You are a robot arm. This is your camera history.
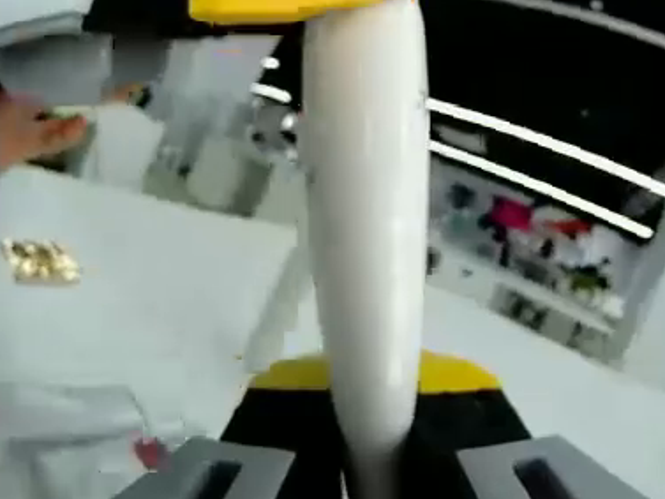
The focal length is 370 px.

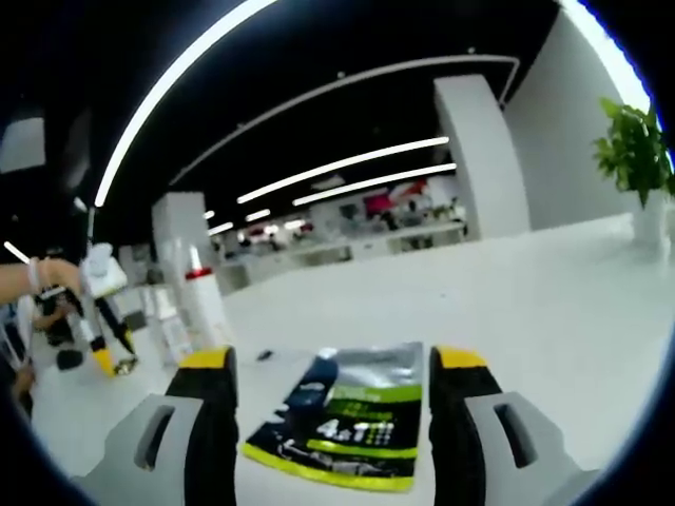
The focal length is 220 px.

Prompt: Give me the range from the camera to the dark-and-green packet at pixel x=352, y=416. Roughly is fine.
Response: 13 centimetres

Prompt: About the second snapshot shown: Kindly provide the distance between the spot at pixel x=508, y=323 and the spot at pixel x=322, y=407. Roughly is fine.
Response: 22 centimetres

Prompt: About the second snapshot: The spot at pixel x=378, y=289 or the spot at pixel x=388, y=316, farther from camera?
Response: the spot at pixel x=378, y=289

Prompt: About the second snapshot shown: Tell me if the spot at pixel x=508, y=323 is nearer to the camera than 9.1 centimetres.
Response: no

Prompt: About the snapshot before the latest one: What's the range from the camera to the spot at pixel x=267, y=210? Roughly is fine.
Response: 295 centimetres

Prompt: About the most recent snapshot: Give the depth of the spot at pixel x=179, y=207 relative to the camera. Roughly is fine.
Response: 336 centimetres

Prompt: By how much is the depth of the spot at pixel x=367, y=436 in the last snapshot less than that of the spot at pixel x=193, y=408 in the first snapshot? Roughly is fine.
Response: 9 centimetres

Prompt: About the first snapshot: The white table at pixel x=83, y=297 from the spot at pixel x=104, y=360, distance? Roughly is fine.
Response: 7 centimetres

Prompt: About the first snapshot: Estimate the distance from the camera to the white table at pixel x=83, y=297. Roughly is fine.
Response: 24 centimetres

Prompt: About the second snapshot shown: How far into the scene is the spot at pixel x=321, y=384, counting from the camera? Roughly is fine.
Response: 19 centimetres

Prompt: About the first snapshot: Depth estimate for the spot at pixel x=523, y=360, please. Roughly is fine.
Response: 56 centimetres

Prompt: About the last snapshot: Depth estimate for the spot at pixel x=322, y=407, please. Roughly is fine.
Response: 15 centimetres

